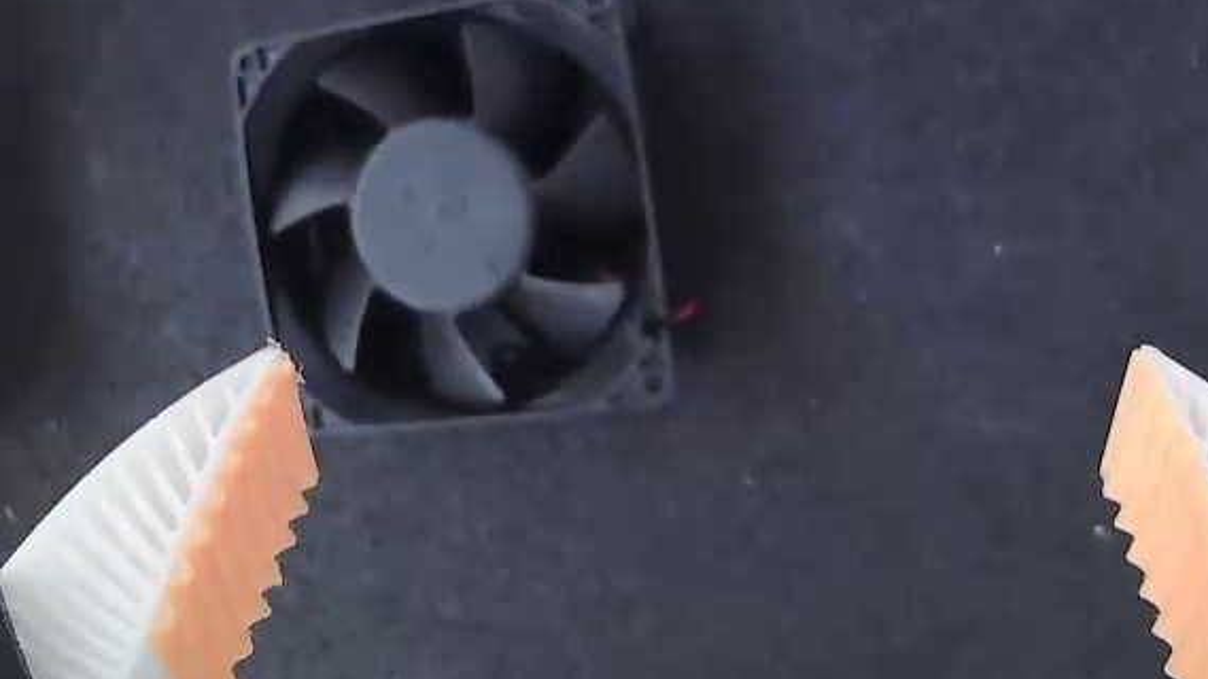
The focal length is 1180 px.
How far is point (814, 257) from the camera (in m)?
0.28
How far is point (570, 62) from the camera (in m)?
0.26
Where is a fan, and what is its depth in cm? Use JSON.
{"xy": [455, 274], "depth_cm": 24.3}
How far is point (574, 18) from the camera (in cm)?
25.7
